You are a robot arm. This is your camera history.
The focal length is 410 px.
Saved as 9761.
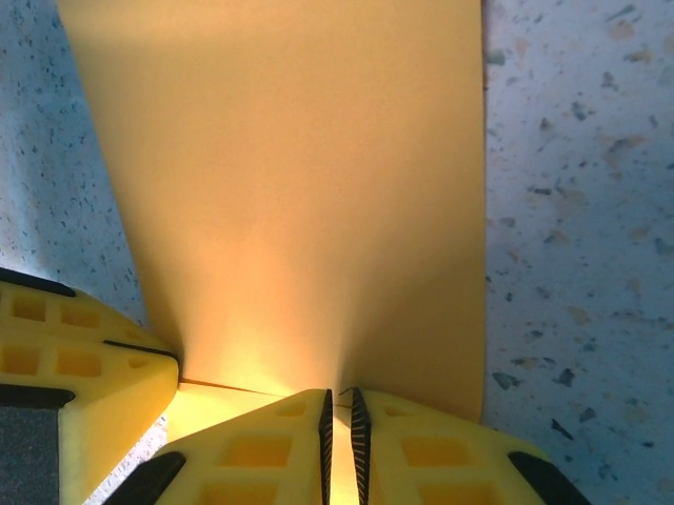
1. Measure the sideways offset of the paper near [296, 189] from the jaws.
left: 1.0 centimetres
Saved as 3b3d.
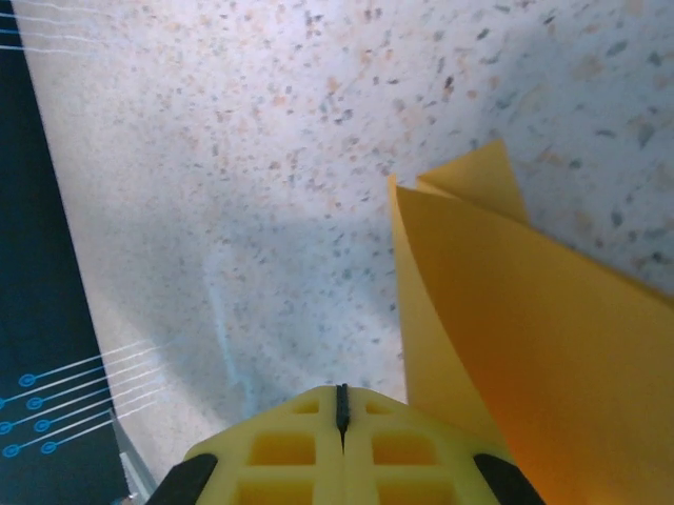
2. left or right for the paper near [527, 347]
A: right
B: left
A
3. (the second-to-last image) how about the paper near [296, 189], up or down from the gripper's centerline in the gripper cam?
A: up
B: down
A
